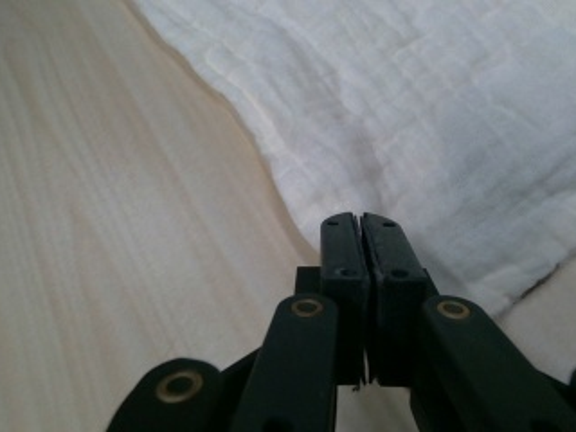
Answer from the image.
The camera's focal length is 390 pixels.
point column 335, row 303 depth: 7.2 centimetres.
point column 58, row 301 to point column 234, row 108 dist: 9.0 centimetres.
larger camera distance point column 353, row 328 or point column 58, row 301: Point column 58, row 301.
estimated 3D distance, point column 353, row 328 to point column 139, row 139: 11.5 centimetres.
point column 335, row 159 compared to point column 139, row 139, nearer: Point column 335, row 159.
point column 234, row 108 distance from viewpoint: 14.8 centimetres.
3D dist point column 335, row 159 to point column 335, row 303: 7.0 centimetres.
